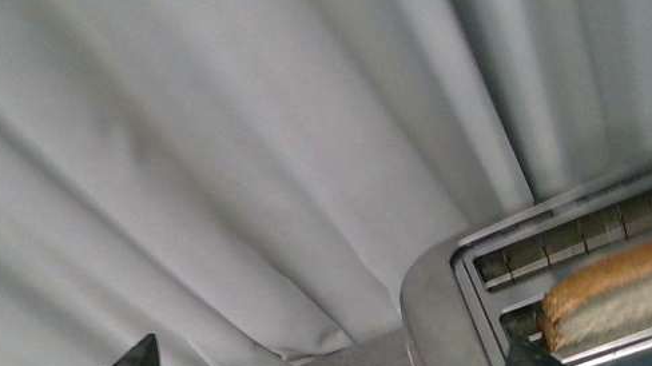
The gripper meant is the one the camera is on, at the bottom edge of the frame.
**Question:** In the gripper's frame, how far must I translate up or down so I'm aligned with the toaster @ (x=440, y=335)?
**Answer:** Down by 15cm

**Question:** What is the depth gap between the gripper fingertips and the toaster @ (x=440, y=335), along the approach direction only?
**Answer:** Approx. 18cm

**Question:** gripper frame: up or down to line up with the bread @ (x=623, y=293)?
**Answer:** Down

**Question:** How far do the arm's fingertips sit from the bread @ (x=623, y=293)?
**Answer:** Approx. 24cm

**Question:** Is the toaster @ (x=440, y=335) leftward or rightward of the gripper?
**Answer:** Right

